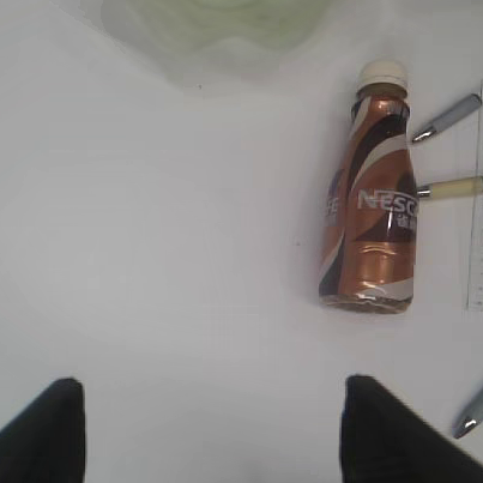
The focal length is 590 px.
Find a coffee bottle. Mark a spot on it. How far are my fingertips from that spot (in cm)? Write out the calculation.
Where the fingertips would meet: pixel (215, 420), depth ≈ 12.0 cm
Coffee bottle: pixel (373, 200), depth ≈ 35.7 cm
Forward = object depth - fingertip depth = 35.7 - 12.0 = 23.7 cm
Right of the fingertips ≈ 10.0 cm
Down from the fingertips ≈ -7.1 cm
Straight-line distance = √(forward² + right² + down²) = √(23.7² + 10.0² + (-7.1)²) = 26.7 cm
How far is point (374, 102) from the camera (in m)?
0.38
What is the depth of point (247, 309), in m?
0.40
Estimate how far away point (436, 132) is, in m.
0.42
